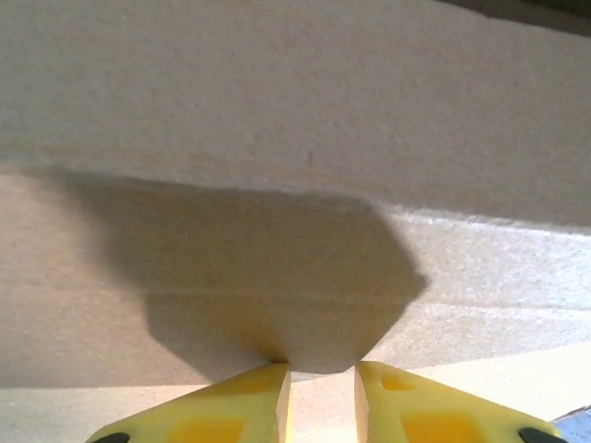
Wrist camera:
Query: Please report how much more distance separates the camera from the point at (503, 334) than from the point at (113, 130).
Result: about 4.7 centimetres
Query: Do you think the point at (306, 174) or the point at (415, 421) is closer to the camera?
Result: the point at (306, 174)
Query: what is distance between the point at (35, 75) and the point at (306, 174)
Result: about 2.7 centimetres
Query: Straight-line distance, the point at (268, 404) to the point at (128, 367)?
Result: about 2.9 centimetres
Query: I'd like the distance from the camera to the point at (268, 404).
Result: about 7.2 centimetres
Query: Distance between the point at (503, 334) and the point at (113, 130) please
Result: about 8.1 centimetres
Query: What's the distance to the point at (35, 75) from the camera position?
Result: about 4.1 centimetres
